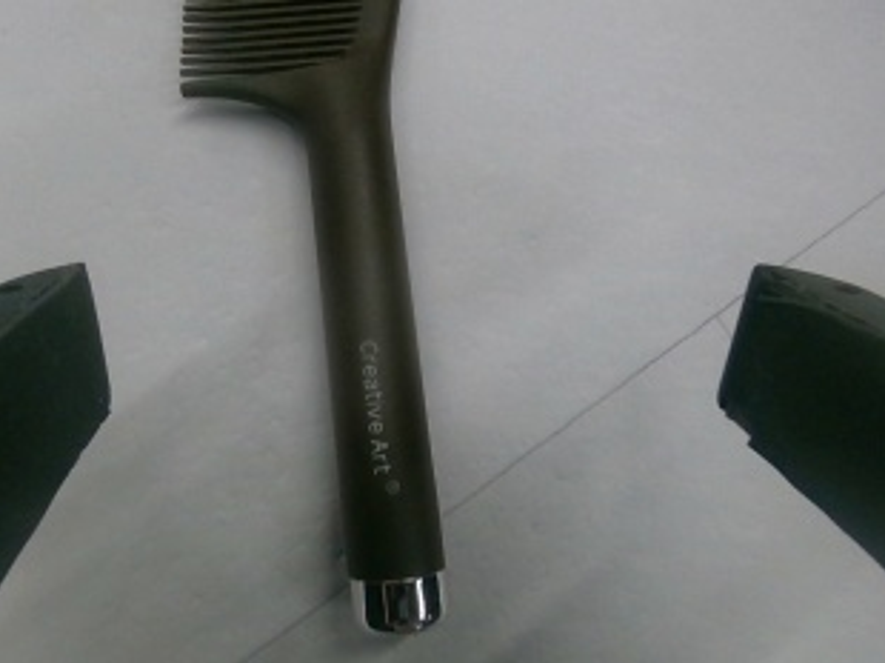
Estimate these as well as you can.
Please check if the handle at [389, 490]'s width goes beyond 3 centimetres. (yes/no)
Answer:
No.
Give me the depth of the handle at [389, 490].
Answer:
Estimated at 11.8 centimetres.
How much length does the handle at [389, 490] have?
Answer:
Roughly 9.8 centimetres.
